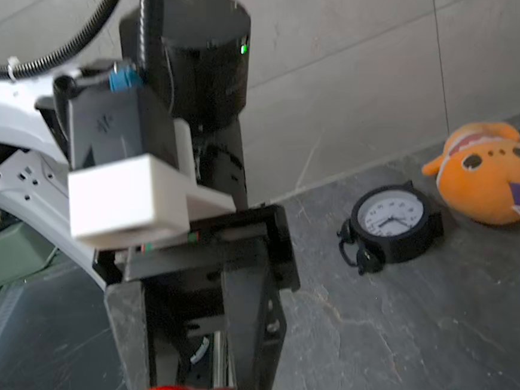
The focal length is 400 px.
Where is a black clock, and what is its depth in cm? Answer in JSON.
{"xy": [392, 225], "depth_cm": 53.5}
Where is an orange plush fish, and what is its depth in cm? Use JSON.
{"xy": [492, 180], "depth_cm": 45.9}
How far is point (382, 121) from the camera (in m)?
0.735
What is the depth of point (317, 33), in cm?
65.3
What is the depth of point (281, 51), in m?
0.667
